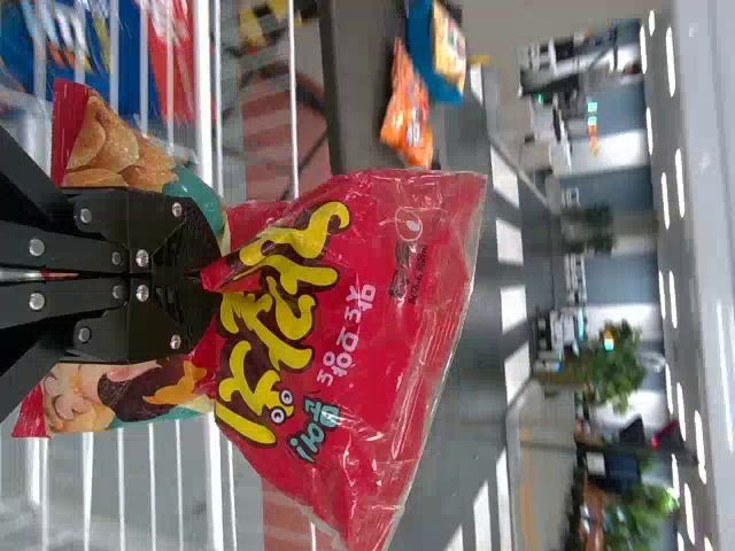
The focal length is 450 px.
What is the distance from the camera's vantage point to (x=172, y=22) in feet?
1.254

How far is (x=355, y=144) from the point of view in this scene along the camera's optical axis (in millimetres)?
1001

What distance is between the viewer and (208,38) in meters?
0.402

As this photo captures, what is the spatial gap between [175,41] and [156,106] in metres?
0.061

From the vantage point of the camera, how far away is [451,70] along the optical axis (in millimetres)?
1332

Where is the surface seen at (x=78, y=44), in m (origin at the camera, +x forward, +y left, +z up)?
(0.342, 0.224, 0.175)

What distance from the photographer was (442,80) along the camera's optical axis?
4.440 feet

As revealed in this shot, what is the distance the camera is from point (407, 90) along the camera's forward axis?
1.169 metres

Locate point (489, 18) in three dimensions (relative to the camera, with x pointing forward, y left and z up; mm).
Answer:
(1669, -435, 947)

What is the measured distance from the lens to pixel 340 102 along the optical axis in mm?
962

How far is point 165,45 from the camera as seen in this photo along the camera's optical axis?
379 mm

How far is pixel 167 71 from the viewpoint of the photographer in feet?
1.246

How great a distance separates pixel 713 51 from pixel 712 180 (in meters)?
0.063

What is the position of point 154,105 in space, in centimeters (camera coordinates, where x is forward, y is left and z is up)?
(37.3, 18.1, 14.0)

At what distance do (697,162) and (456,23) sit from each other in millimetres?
1353
